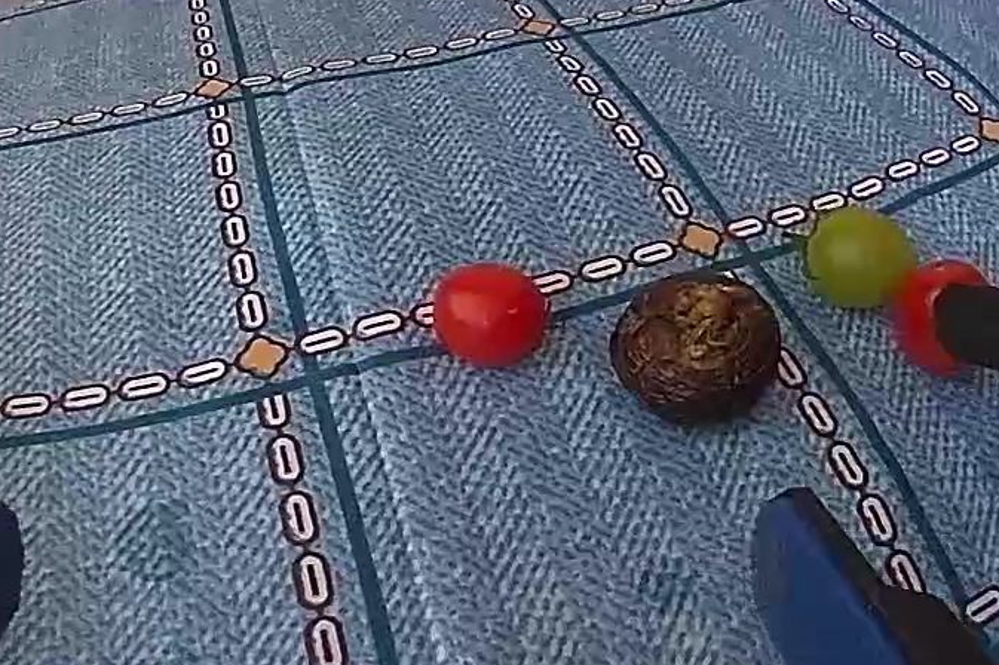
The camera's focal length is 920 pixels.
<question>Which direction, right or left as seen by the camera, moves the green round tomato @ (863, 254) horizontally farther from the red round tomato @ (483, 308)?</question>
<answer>Right</answer>
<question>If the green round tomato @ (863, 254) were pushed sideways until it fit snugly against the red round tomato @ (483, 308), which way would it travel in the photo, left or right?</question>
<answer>Left</answer>
